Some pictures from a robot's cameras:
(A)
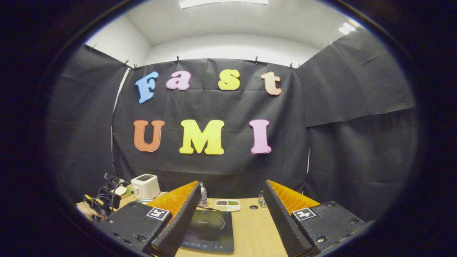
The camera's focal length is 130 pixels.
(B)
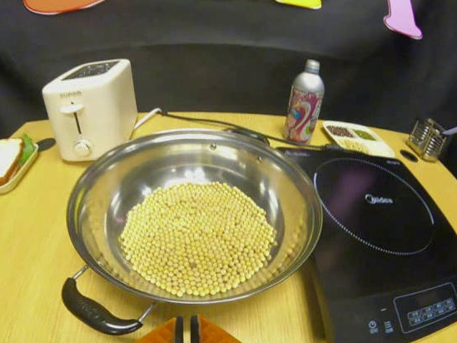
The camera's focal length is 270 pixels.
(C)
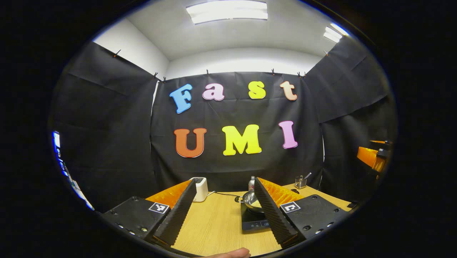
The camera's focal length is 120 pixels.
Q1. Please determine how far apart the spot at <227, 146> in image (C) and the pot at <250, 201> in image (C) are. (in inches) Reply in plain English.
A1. Straight-line distance, the spot at <227, 146> in image (C) to the pot at <250, 201> in image (C): 24.0 inches.

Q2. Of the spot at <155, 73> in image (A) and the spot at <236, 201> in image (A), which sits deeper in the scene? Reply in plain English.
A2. As for the spot at <155, 73> in image (A) and the spot at <236, 201> in image (A), the farther away is the spot at <155, 73> in image (A).

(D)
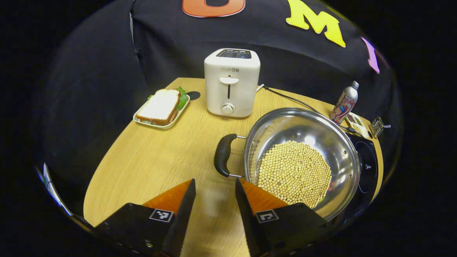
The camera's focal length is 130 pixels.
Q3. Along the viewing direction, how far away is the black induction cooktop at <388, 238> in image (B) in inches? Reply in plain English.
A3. The estimated depth of the black induction cooktop at <388, 238> in image (B) from the camera is 10.5 inches.

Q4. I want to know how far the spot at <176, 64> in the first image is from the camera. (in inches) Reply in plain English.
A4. In camera coordinates, the spot at <176, 64> in the first image has a depth of 44.0 inches.

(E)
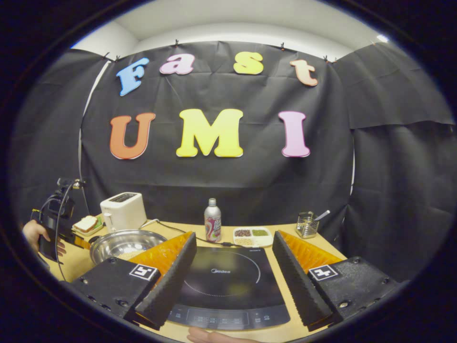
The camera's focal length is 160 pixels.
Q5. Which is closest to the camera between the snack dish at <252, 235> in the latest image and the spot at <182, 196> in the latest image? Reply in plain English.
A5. Of the snack dish at <252, 235> in the latest image and the spot at <182, 196> in the latest image, nearest the camera position is the snack dish at <252, 235> in the latest image.

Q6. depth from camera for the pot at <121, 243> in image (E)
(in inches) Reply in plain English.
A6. The estimated depth of the pot at <121, 243> in image (E) from the camera is 14.8 inches.

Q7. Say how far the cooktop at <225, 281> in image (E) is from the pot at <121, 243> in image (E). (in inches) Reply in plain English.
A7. As the crow flies, the cooktop at <225, 281> in image (E) to the pot at <121, 243> in image (E) is 15.2 inches.

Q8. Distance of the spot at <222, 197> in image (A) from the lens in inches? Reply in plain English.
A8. The spot at <222, 197> in image (A) lies at roughly 34.6 inches from the camera.

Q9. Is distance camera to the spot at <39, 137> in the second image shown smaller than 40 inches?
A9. yes

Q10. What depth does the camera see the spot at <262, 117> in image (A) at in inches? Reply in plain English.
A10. The z-distance from the camera to the spot at <262, 117> in image (A) is 40.3 inches.

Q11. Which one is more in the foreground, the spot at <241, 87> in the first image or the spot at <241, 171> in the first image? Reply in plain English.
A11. Between the spot at <241, 87> in the first image and the spot at <241, 171> in the first image, the one closer to the camera is the spot at <241, 171> in the first image.

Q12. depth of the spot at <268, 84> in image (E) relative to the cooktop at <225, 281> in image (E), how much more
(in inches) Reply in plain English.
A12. The depth gap between the cooktop at <225, 281> in image (E) and the farther spot at <268, 84> in image (E) is 20.6 inches.

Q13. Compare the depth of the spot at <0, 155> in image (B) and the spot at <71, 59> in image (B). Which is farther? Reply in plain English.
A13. Of the spot at <0, 155> in image (B) and the spot at <71, 59> in image (B), the more distant from the viewpoint is the spot at <71, 59> in image (B).

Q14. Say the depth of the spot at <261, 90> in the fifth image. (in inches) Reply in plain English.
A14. In camera coordinates, the spot at <261, 90> in the fifth image has a depth of 31.8 inches.

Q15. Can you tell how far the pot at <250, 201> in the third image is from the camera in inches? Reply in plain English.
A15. As far as I can tell, the pot at <250, 201> in the third image is 19.7 inches from the camera.

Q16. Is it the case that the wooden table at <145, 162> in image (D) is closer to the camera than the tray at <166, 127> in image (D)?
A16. yes

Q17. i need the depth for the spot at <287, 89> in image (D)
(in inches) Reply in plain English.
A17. The depth of the spot at <287, 89> in image (D) is 21.5 inches.

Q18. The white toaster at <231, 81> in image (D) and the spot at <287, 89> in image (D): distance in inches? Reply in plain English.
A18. The distance from the white toaster at <231, 81> in image (D) to the spot at <287, 89> in image (D) is 17.6 inches.

